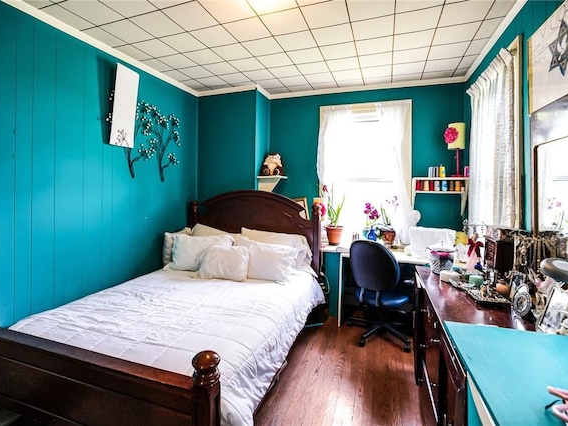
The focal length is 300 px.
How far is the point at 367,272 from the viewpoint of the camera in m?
2.77

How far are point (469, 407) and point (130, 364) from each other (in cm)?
130

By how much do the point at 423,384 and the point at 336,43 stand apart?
2.65m

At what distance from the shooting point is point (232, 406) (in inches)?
48.6

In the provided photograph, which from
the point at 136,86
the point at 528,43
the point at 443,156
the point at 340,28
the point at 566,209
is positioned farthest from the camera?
the point at 443,156

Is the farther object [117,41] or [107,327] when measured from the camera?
[117,41]

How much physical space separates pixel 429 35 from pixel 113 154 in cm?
275

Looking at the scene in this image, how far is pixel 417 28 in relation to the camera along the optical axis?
223cm

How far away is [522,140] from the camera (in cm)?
191

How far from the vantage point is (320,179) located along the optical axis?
366 centimetres

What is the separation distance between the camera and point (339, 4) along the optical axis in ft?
6.37

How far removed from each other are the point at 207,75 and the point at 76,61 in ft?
4.08

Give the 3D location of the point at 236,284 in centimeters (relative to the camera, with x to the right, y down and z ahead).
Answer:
(-41, 61, 255)

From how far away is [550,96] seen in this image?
5.12 ft

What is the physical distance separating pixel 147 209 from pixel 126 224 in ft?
1.00

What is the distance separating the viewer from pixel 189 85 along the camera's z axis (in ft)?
11.4

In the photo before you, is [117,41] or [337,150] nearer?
[117,41]

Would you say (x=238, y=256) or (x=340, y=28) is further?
(x=238, y=256)

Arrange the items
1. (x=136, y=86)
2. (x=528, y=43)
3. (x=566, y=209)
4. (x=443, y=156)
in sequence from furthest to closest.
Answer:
(x=443, y=156) > (x=136, y=86) > (x=528, y=43) > (x=566, y=209)

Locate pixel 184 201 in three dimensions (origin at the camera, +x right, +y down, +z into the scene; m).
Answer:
(-1.20, -0.14, 3.59)

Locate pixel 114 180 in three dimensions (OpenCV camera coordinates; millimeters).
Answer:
(-1508, -289, 2618)

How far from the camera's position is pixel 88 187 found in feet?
7.81

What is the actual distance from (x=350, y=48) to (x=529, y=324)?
2.27m
